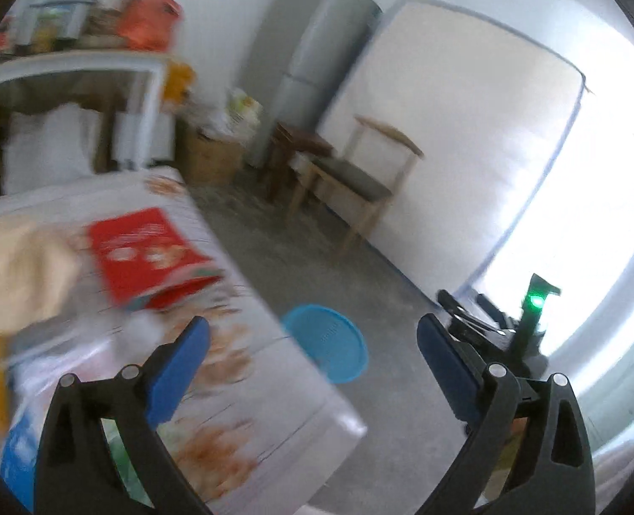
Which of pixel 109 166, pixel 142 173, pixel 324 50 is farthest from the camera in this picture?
pixel 324 50

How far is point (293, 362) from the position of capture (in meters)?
0.29

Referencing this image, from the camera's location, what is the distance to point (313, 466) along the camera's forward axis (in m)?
0.19

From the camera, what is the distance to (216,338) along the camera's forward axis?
0.861ft

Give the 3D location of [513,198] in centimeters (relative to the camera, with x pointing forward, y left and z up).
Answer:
(106.0, -105.1, 29.8)

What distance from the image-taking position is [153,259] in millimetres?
294

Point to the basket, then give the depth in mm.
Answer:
(334,350), 765 mm

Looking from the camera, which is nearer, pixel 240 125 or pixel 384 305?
pixel 384 305

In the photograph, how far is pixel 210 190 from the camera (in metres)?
1.36

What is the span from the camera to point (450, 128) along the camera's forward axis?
46.54 inches

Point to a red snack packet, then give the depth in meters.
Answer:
(144, 252), 0.294 meters

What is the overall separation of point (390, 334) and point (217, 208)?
41.08 inches

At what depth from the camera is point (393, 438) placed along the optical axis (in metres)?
0.70

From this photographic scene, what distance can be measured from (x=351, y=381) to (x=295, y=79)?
173.0 cm

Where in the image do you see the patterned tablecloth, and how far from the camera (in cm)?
(271, 421), 21.7 cm

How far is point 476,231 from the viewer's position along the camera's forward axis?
1.22 m

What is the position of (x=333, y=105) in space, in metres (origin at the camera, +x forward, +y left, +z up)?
(1.623, -0.124, 1.085)

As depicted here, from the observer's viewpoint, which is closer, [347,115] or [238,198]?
[238,198]

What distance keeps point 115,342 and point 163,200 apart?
0.906 ft

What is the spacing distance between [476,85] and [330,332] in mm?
1482

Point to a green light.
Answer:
[536, 302]
